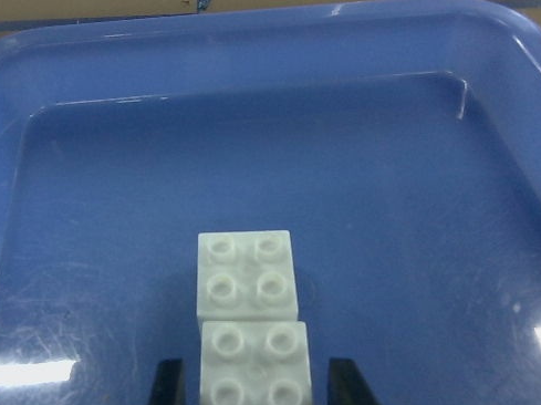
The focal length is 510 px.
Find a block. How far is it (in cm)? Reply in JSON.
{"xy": [256, 380], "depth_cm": 14.7}
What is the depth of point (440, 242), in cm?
19.9
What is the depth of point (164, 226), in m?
0.208
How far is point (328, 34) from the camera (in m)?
0.248
